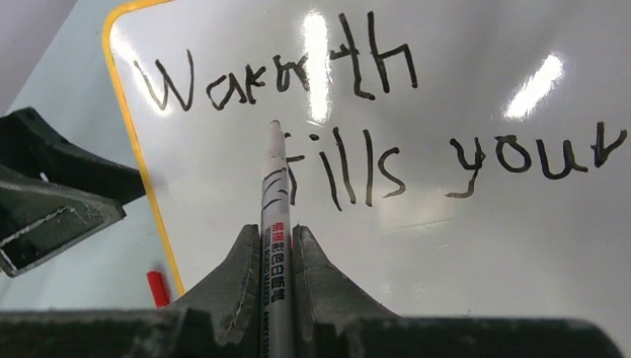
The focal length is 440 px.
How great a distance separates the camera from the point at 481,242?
26.2 centimetres

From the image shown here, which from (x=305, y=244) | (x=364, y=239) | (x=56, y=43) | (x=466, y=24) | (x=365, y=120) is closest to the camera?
(x=305, y=244)

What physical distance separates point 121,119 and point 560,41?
0.501 meters

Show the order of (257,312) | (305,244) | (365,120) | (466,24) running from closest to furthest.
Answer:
(257,312) → (305,244) → (466,24) → (365,120)

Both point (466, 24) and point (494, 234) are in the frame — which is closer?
point (466, 24)

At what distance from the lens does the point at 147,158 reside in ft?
0.980

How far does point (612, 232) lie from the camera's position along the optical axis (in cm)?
24.3

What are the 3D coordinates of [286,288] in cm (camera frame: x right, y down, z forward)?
(-0.8, 2.7, 10.8)

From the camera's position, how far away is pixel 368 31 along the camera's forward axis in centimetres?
24.0

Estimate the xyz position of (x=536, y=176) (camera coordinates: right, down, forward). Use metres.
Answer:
(0.118, -0.001, 0.244)

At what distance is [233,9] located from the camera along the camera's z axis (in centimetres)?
25.1

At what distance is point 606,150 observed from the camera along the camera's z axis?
0.761 feet

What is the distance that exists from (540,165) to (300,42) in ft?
0.482

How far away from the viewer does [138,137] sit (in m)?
0.295

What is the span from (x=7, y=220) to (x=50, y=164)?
0.067m

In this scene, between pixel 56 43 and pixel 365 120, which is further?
pixel 56 43

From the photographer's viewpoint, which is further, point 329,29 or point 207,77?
point 207,77

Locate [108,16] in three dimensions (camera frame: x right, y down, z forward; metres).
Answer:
(-0.132, -0.103, 0.268)

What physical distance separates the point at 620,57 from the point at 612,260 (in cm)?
10.8

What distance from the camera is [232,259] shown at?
0.107 m

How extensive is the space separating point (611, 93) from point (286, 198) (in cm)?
17.8

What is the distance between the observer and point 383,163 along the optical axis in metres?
0.261

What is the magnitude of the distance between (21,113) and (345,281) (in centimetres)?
33.1
